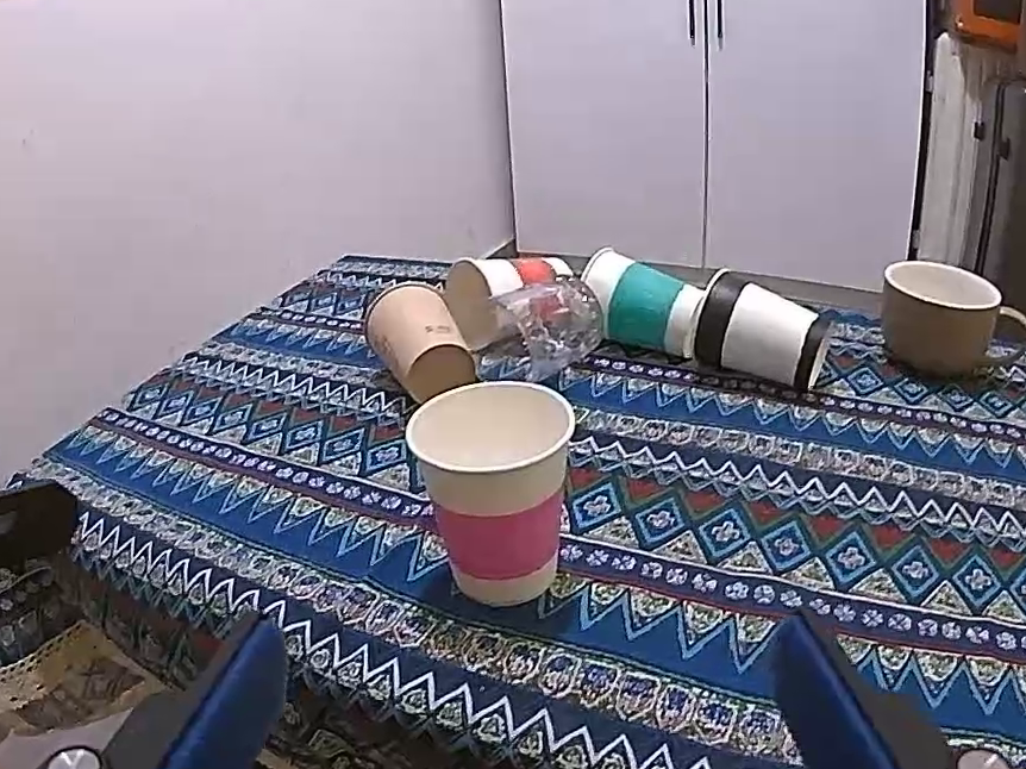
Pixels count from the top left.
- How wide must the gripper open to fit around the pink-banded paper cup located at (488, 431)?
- 58 millimetres
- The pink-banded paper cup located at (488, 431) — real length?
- 108 millimetres
